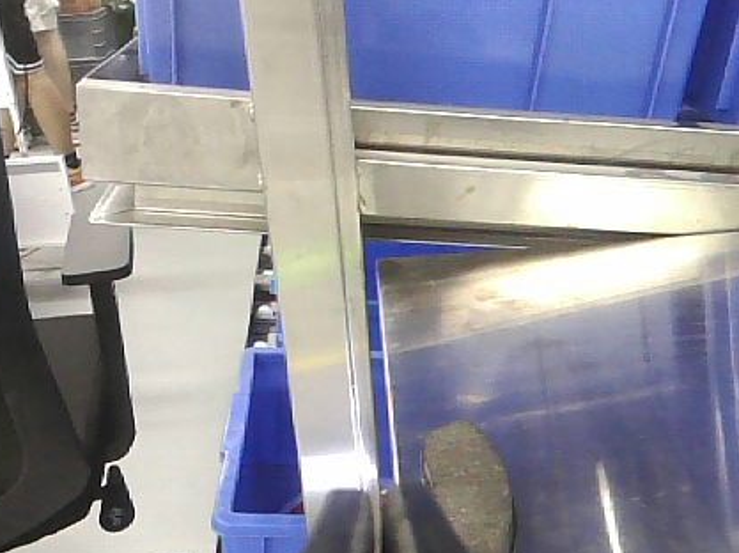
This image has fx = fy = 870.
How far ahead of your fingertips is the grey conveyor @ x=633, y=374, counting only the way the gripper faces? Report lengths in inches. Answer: Approximately 12 inches
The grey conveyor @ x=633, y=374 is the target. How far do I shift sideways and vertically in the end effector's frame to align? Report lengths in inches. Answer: Right by 5 inches, down by 5 inches
